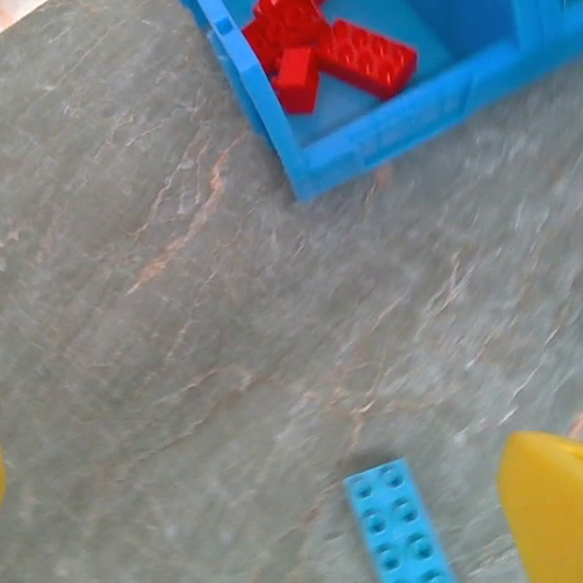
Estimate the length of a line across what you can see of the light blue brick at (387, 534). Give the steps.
Real size ≈ 3.2 cm
Edge pixels: (364, 543), (428, 519)
Size in the image = √((428 - 364)² + (543 - 519)²) = 68 px
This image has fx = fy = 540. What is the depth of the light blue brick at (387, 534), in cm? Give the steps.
Distance = focal length · real size / size in the image = 540 · 3.2 / 68 = 25.4 cm
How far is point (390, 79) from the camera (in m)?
0.343
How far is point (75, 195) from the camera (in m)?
0.405
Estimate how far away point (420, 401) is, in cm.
28.8
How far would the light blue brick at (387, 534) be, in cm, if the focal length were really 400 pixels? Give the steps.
Distance = focal length · real size / size in the image = 400 · 3.2 / 68 = 18.8 cm
